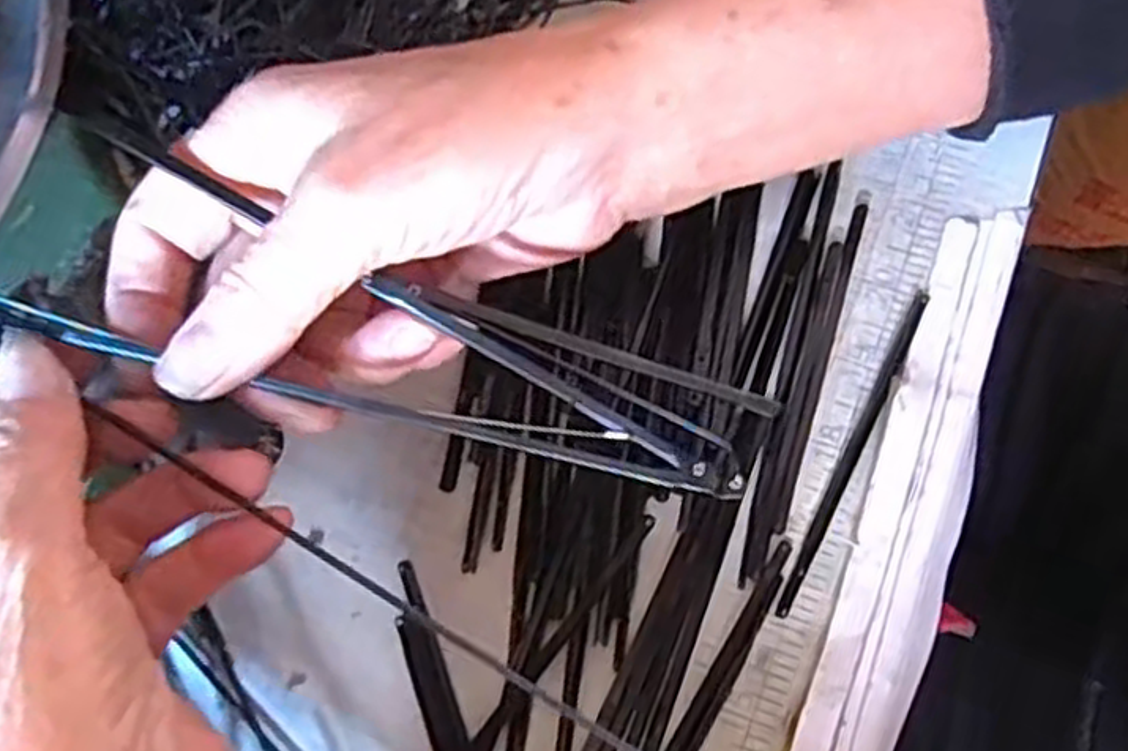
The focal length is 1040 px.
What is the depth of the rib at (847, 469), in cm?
28.7
